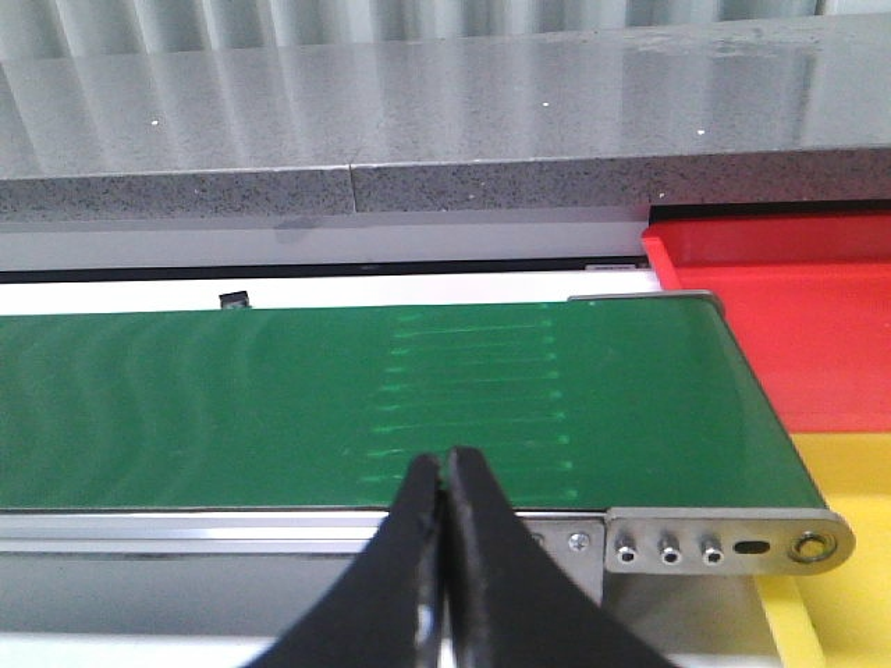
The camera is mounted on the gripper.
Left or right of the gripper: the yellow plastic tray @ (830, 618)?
right
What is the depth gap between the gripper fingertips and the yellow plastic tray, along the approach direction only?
approx. 4.5 inches
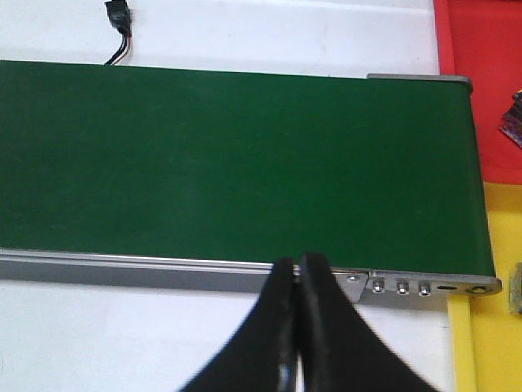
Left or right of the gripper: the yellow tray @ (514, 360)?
right
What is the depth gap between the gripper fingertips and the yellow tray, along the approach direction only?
approx. 6.5 inches
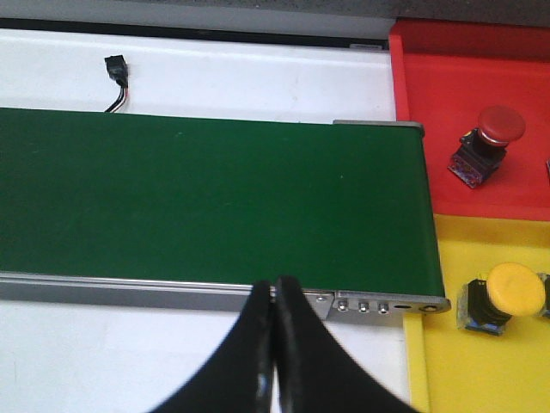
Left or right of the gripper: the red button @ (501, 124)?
right
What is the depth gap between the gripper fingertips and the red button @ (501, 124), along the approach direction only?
approx. 10.1 inches
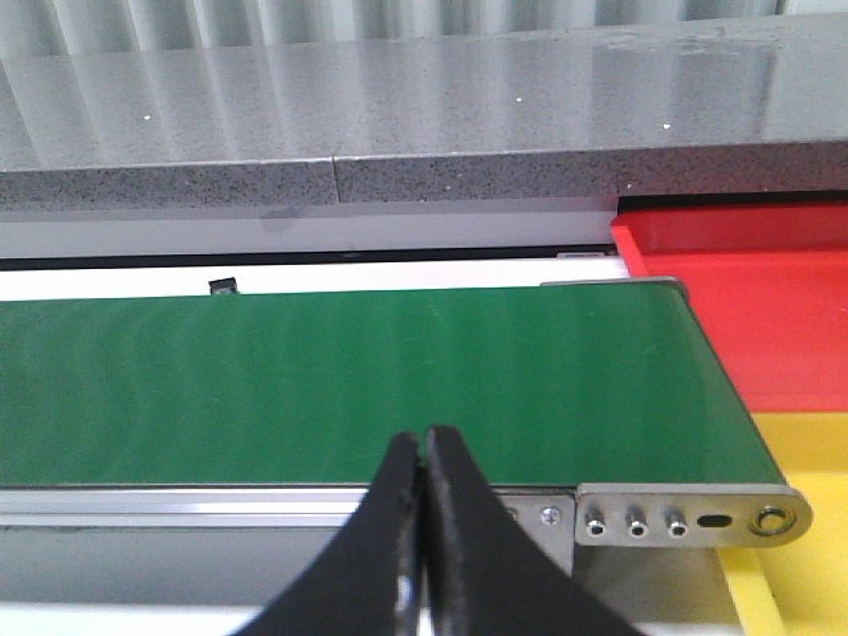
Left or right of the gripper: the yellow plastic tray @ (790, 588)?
right
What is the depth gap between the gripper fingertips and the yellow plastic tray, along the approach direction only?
approx. 4.5 inches
